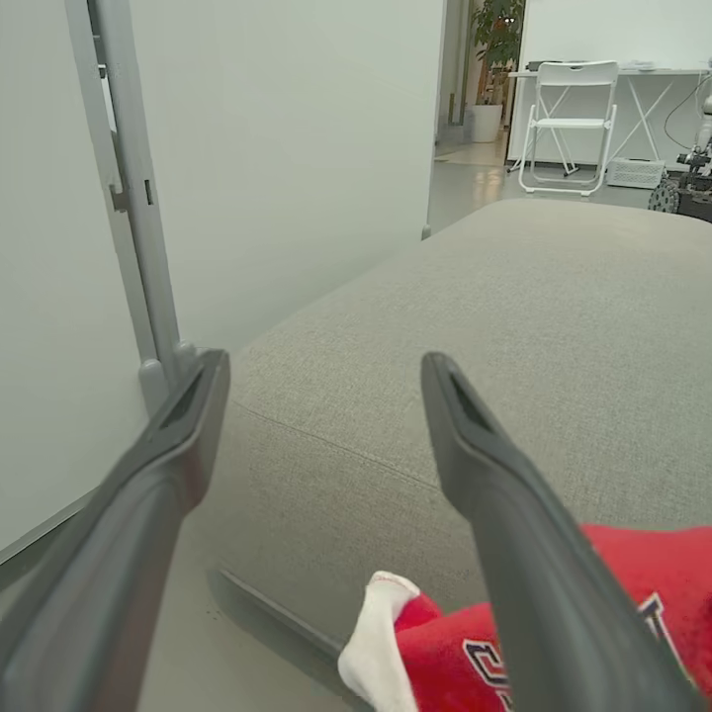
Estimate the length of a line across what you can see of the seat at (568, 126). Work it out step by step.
Physical size ~ 53.2 cm
Opposite edges: (527, 121), (611, 133)
Size in the image = sqrt((611 - 527)**2 + (133 - 121)**2) = 85 px
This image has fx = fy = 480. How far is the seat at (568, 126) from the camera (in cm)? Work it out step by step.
Distance = focal length * physical size / size in the image = 480 * 53.2 / 85 = 300.4 cm
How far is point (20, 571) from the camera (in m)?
0.64
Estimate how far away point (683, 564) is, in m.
0.13
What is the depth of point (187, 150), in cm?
68.8
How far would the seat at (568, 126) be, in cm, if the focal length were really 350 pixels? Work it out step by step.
Distance = focal length * physical size / size in the image = 350 * 53.2 / 85 = 219.1 cm
